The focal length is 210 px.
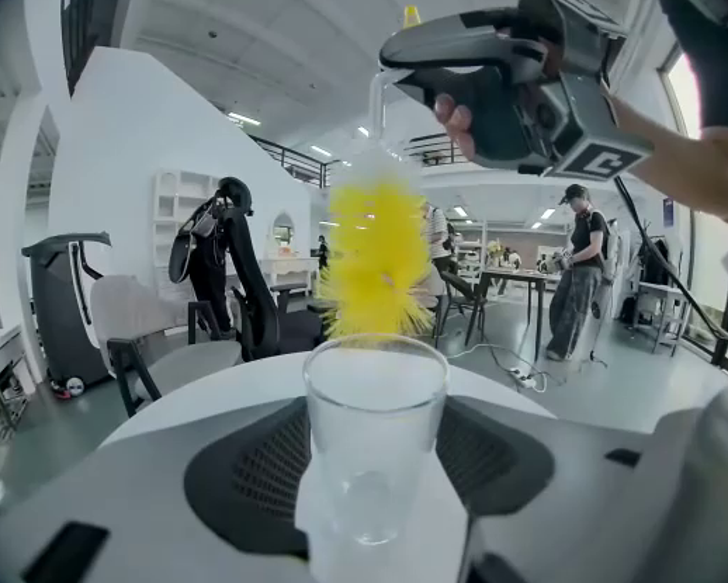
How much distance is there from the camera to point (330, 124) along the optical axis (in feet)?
19.107

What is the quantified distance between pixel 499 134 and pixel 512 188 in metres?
4.983

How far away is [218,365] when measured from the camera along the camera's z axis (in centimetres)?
67.8

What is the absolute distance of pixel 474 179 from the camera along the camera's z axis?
3616 millimetres

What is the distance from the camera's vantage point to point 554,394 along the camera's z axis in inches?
40.15

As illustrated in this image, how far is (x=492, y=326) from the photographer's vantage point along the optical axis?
7.767 feet

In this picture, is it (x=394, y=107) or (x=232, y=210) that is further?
(x=394, y=107)

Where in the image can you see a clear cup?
(375,422)

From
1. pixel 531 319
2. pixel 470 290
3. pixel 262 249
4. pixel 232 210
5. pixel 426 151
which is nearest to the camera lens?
pixel 232 210

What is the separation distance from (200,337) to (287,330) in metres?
1.636

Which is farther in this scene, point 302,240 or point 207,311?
point 302,240

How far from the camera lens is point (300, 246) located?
3.842 m

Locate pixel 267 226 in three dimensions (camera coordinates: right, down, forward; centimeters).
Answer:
(-155.2, -104.3, 320.5)

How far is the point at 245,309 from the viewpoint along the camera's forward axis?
2.847ft

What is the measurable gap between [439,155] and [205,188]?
15.548 ft

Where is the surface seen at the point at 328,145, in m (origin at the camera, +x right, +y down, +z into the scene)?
(-1.331, -5.277, 6.778)

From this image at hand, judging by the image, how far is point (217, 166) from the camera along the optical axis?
2340 mm

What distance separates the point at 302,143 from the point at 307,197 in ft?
15.281
